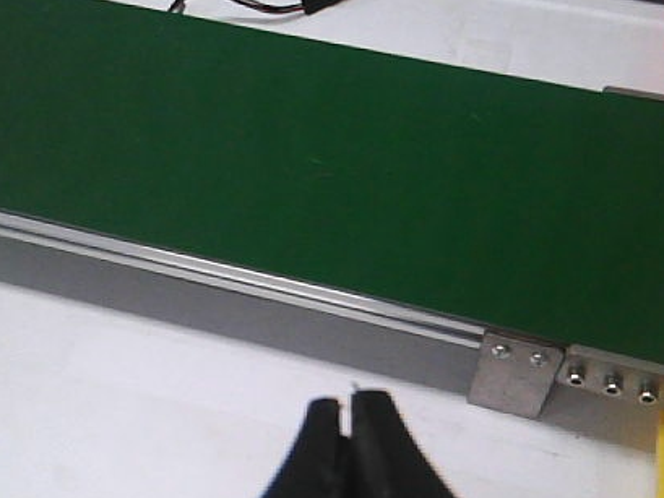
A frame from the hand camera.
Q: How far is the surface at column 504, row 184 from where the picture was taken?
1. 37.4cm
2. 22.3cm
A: 1
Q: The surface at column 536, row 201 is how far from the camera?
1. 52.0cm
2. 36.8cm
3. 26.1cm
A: 2
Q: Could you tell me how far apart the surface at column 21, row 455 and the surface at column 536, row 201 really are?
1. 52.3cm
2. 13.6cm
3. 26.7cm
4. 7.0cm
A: 3
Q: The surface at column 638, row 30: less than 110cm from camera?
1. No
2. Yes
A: 2
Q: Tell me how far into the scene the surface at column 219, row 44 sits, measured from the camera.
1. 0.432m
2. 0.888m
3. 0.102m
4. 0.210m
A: 1
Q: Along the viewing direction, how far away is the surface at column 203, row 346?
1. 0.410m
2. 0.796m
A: 1
